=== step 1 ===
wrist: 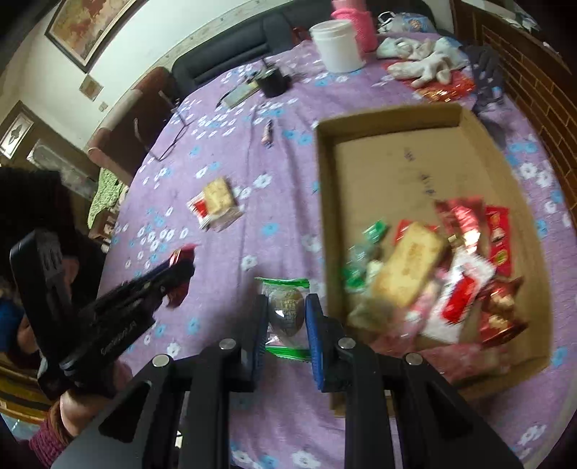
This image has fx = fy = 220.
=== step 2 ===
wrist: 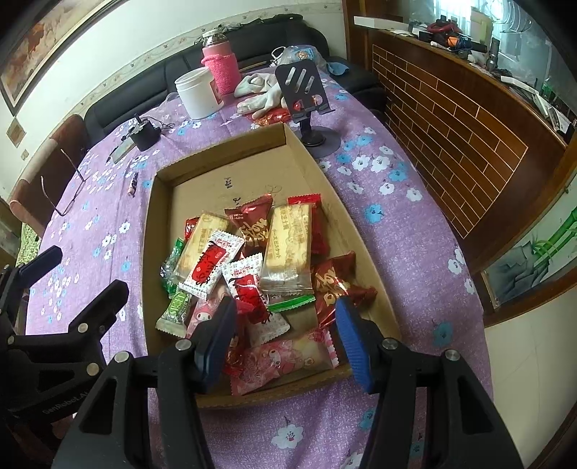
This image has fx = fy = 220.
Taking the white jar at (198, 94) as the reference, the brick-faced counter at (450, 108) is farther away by 6.0 inches.
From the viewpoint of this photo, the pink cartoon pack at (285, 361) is 6.0 inches away.
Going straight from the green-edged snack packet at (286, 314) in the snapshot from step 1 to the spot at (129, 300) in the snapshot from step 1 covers 4.5 inches.
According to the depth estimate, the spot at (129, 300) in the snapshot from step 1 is 5.0 inches from the camera.
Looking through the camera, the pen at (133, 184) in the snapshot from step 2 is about 13.1 inches away.
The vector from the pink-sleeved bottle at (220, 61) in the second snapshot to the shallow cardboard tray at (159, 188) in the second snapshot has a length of 14.3 inches.
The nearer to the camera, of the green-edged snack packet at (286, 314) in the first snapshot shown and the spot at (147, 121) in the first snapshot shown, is the green-edged snack packet at (286, 314) in the first snapshot shown.
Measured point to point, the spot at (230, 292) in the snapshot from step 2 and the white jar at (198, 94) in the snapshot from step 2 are 16.4 inches apart.
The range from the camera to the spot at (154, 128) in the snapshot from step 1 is 50.5 inches.
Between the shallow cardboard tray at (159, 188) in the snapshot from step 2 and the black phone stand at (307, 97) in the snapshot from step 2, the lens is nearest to the black phone stand.
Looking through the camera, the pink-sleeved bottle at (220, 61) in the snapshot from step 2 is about 14.9 inches away.
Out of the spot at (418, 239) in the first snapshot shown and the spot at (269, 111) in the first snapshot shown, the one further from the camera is the spot at (269, 111) in the first snapshot shown.
